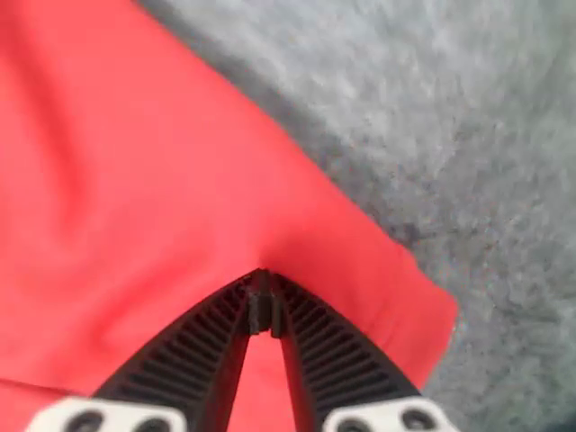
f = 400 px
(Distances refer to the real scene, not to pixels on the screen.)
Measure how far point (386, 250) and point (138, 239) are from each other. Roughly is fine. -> Around 3 inches, point to point.
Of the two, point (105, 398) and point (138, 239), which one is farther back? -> Farther: point (138, 239)
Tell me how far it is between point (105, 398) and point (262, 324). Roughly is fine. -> Looks like 2 inches.
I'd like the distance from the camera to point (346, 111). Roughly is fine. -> Maybe 5 inches.
